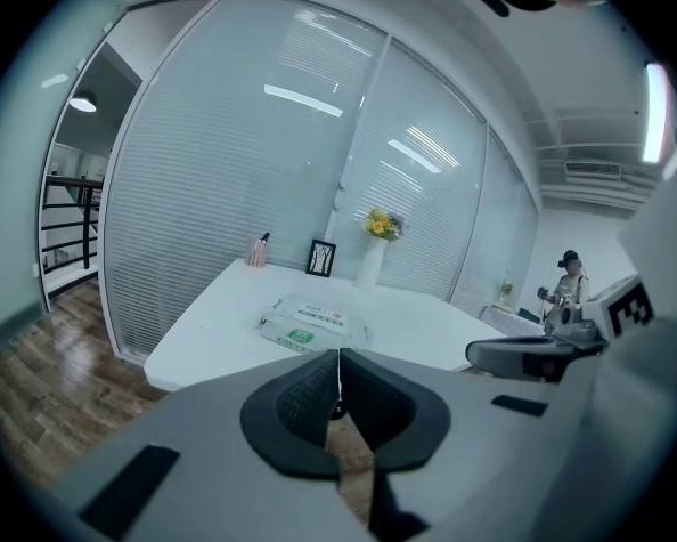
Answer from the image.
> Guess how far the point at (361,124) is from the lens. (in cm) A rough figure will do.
The point at (361,124) sits about 66 cm away.
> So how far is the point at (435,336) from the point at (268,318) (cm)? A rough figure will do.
Close to 45 cm.
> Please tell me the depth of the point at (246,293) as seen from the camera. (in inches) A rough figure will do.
The camera is 15 in from the point at (246,293).
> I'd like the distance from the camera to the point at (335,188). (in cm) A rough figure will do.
Its depth is about 72 cm.
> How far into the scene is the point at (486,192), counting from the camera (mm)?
Somewhere near 1084 mm.
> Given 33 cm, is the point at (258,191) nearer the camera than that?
Nope
